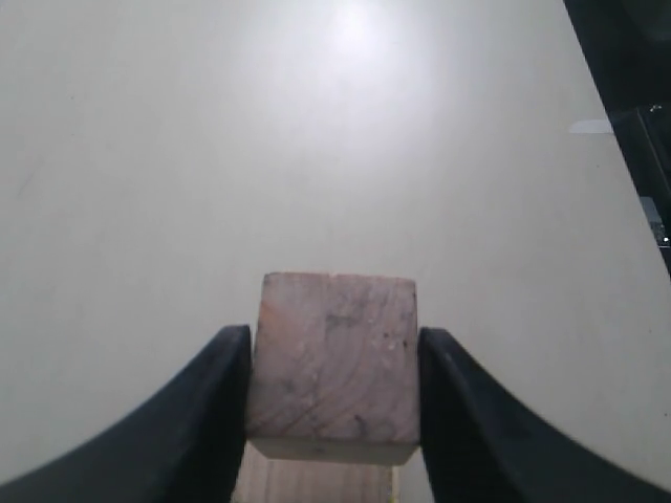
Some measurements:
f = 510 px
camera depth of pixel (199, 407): 0.09m
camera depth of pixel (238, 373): 0.11m
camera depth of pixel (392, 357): 0.11m
